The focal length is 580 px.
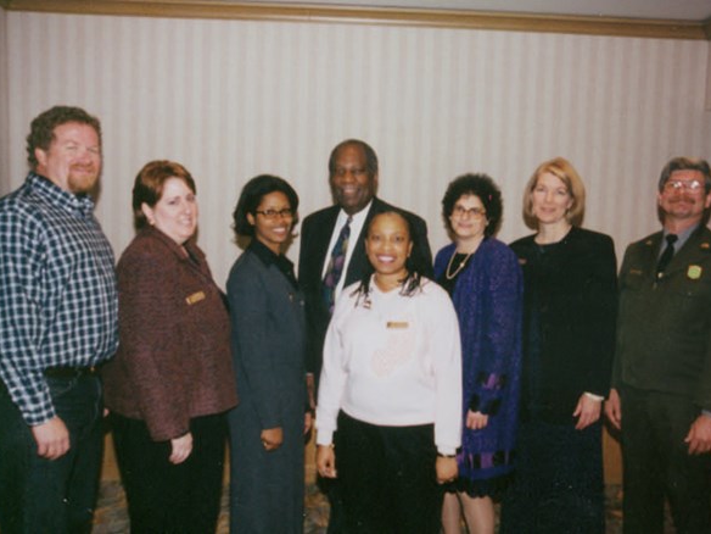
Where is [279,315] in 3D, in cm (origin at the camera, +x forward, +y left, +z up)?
(225, 29, -19)

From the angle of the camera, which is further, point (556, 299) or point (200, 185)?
point (200, 185)

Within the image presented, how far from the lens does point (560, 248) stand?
7.78ft

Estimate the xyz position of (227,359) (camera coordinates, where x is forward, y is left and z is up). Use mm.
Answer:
(2115, 465, -333)

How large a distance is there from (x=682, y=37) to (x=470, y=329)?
8.91 feet

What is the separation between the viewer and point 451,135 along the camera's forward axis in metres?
3.66

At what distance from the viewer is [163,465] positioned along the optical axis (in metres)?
1.98

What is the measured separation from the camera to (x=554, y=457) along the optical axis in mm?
2389

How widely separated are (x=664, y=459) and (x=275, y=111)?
2755mm

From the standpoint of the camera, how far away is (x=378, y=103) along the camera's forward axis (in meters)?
3.61

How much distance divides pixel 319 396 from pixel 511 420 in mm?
771

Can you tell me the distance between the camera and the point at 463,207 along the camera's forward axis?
2367 millimetres

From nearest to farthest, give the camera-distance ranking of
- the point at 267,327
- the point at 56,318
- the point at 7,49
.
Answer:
the point at 56,318 < the point at 267,327 < the point at 7,49

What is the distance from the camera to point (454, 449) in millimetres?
2013

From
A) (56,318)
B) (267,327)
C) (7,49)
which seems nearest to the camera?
(56,318)

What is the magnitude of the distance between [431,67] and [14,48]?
2.49 m

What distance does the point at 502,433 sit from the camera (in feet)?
7.48

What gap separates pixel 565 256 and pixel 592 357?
419mm

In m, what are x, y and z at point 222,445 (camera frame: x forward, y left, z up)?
(2.16, 0.49, -0.66)

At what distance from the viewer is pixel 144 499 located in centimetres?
198

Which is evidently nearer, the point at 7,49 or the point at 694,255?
the point at 694,255

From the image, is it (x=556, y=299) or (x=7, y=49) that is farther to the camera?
(x=7, y=49)

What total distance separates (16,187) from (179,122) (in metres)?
1.03
